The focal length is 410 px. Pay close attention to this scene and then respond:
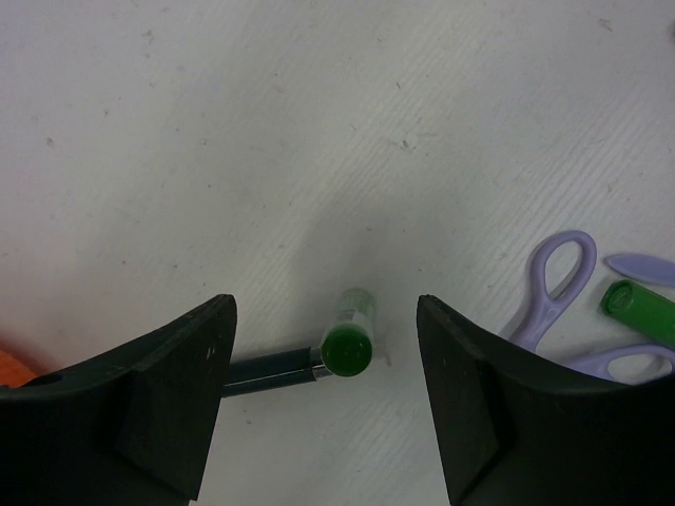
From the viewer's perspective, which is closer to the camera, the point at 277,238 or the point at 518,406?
the point at 518,406

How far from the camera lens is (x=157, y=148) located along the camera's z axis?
0.206 meters

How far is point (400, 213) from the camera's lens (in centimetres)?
19.9

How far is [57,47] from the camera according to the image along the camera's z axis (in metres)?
0.205

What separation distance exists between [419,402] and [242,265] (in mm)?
113

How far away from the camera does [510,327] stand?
7.84 inches

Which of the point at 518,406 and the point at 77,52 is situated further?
the point at 77,52

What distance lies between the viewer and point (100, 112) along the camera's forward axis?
20.7 cm

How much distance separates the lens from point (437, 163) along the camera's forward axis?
0.195m

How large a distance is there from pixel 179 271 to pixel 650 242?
0.229 m

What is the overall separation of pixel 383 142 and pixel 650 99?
0.121 metres

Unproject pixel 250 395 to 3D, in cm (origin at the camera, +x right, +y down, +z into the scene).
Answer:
(-4.7, 7.2, 21.5)

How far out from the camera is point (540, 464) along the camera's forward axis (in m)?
0.063

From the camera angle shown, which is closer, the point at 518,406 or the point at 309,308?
the point at 518,406

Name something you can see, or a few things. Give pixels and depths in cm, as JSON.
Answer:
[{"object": "green-capped dark pencil", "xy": [346, 350], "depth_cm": 14.1}]

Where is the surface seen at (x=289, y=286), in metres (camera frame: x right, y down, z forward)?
(-0.025, 0.014, 0.208)

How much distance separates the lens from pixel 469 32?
7.39 inches

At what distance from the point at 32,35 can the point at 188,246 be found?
132 millimetres
